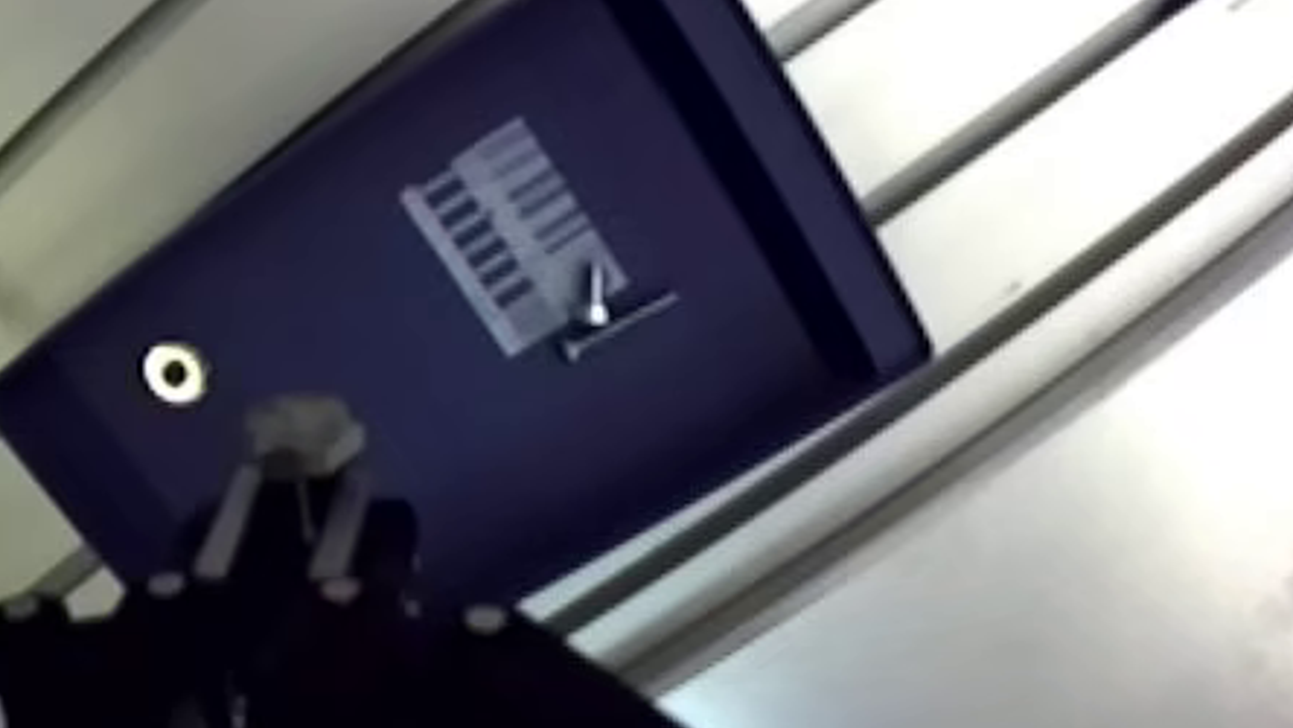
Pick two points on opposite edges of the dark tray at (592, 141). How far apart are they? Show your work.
True size ≈ 12.8 cm
Opposite edges: (315, 130), (583, 559)
Apparent size = √((583 - 315)² + (559 - 130)²) = 506 px
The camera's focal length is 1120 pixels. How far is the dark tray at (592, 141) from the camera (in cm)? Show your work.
Depth = focal length · true size / apparent size = 1120 · 12.8 / 506 = 28.3 cm
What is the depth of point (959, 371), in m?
0.294
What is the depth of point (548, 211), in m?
0.271
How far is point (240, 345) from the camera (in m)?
0.285
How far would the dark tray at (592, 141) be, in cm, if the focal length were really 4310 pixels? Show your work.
Depth = focal length · true size / apparent size = 4310 · 12.8 / 506 = 109.0 cm
